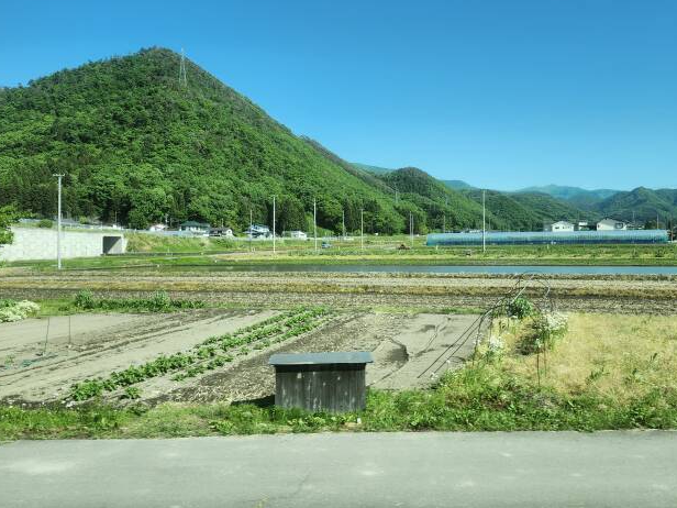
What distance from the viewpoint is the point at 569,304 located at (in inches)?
1039

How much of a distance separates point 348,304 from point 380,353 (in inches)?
515

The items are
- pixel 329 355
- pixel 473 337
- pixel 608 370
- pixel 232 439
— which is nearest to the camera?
pixel 232 439

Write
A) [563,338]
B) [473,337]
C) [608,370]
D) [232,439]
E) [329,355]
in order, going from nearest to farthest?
[232,439] < [329,355] < [608,370] < [563,338] < [473,337]

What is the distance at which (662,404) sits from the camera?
29.1 feet

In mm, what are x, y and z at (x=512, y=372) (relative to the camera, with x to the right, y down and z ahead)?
(3856, 2619, 11786)

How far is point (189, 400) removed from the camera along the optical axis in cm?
1139

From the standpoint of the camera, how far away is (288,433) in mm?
8207

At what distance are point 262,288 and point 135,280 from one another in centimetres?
1283

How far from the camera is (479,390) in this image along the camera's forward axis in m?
9.76

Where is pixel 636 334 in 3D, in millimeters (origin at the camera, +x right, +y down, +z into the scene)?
(9010, 2454, 15825)

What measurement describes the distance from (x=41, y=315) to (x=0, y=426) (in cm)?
1945

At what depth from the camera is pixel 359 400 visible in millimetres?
9177

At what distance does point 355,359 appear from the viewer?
9.22 m

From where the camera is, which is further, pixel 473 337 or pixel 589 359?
pixel 473 337

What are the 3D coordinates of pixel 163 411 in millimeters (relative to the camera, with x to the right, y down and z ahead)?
(-3082, 2793, 9874)

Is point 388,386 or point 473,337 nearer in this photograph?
point 388,386

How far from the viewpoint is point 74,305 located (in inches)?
1150

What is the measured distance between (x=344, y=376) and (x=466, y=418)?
2121mm

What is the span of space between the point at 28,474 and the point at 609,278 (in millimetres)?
40038

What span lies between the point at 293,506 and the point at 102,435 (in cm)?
405

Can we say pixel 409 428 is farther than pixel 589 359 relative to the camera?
No

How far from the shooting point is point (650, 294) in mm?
29236
